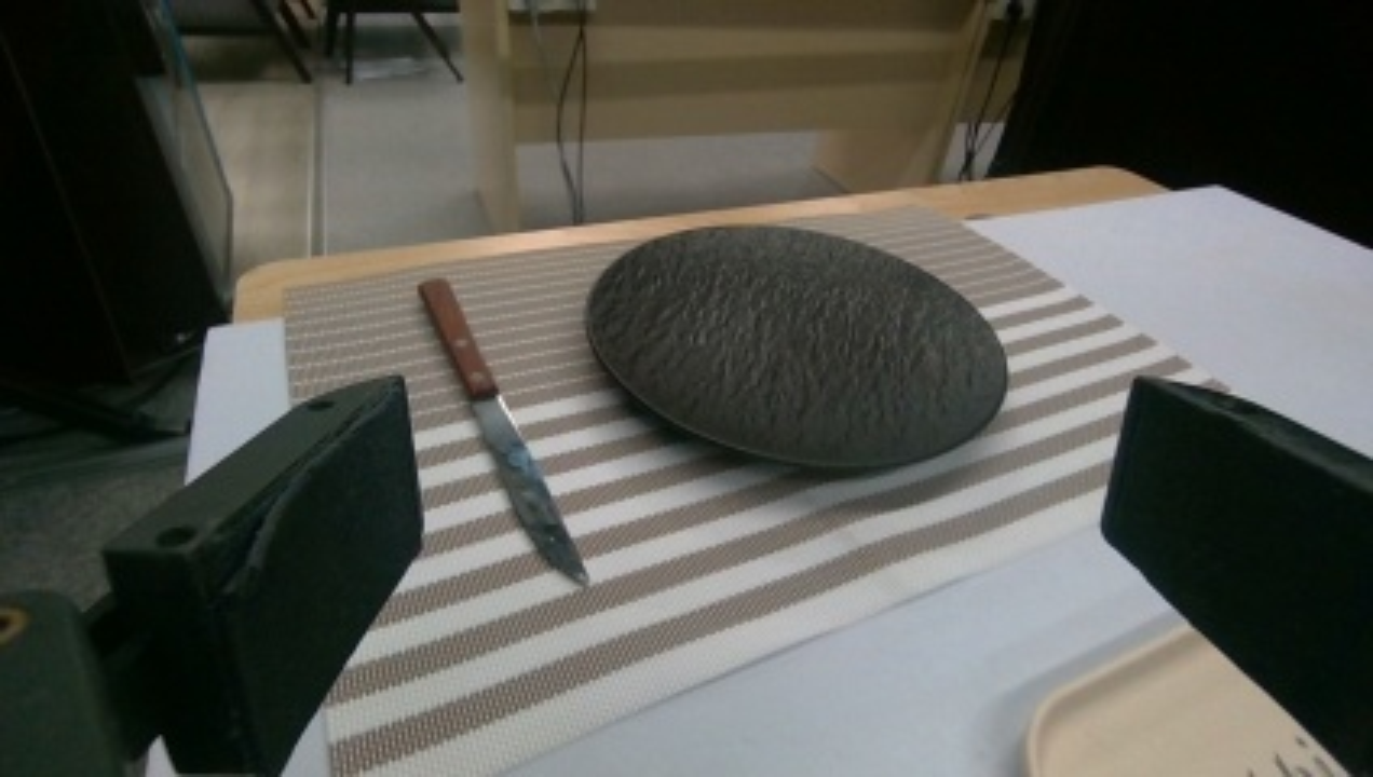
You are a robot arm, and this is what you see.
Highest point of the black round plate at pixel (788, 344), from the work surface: 2.3 cm
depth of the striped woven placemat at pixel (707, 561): 26.1 cm
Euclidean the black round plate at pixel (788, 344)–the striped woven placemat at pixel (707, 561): 14.1 cm
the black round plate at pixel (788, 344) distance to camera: 36.3 cm
